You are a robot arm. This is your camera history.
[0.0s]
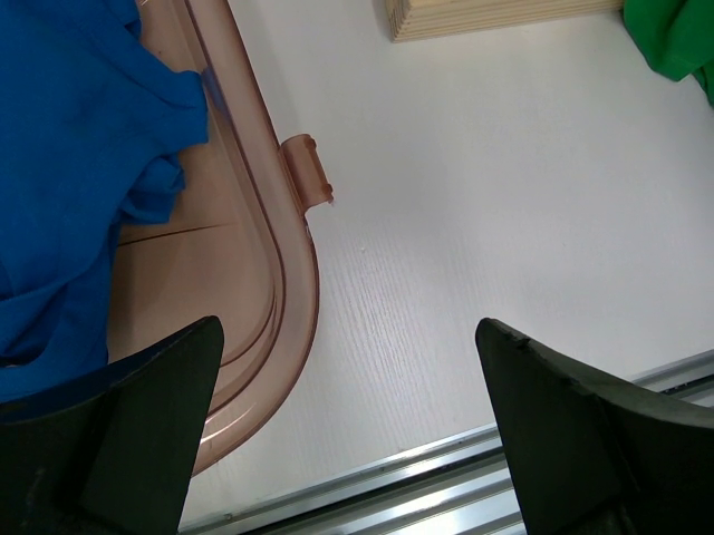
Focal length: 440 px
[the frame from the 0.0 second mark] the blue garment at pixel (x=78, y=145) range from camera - 24.7 centimeters.
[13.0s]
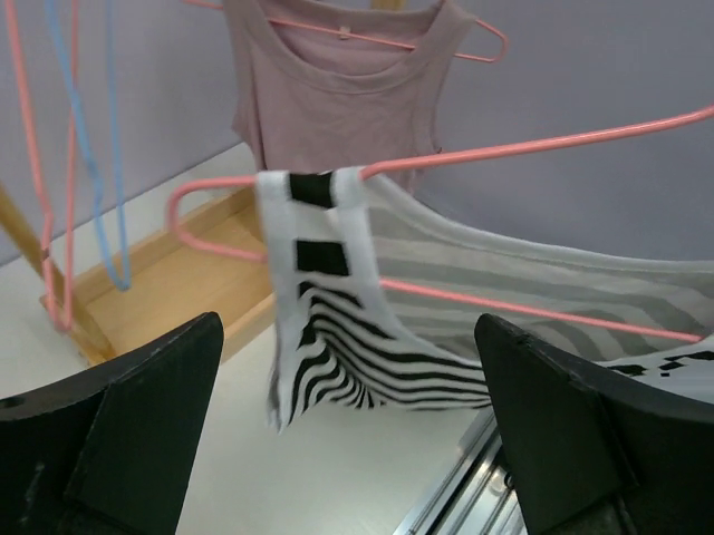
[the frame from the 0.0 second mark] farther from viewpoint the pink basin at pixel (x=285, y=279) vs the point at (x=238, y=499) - The point at (x=238, y=499).
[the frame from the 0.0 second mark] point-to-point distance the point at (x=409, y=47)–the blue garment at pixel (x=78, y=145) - 25.2 centimeters.
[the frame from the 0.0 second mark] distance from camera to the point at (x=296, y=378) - 22.6 centimeters.
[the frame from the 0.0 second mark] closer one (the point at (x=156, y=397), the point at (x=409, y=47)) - The point at (x=156, y=397).
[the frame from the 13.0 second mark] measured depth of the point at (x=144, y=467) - 9.6 centimeters.
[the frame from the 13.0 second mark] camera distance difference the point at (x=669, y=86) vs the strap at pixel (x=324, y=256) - 36.1 centimeters.
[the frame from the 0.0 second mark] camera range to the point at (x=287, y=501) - 33.0 centimeters.
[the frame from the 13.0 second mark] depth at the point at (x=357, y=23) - 50.9 centimeters.
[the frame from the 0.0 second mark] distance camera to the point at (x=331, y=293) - 33.6 centimeters.
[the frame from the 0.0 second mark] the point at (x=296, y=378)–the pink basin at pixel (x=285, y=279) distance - 5.4 centimeters.
